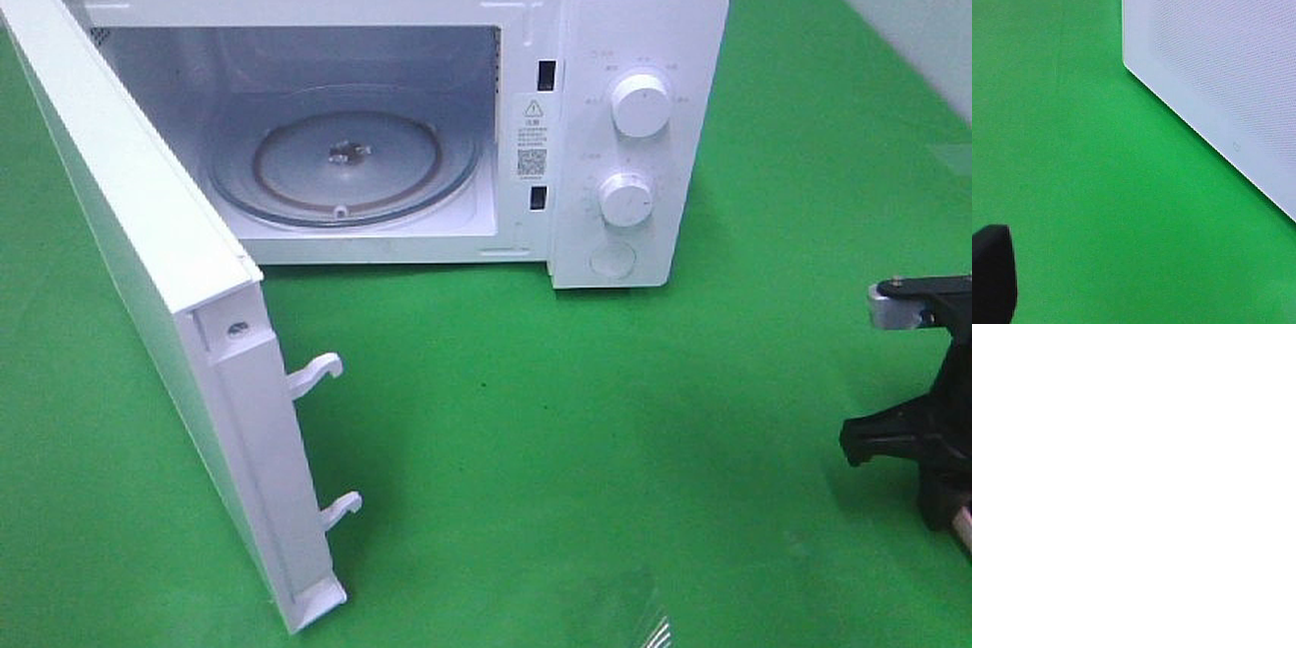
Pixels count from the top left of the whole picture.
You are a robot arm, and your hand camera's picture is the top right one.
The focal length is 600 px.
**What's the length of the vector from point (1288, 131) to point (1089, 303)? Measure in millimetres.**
99 mm

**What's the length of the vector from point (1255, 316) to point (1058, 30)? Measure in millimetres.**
200 mm

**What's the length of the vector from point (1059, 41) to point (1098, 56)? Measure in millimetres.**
24 mm

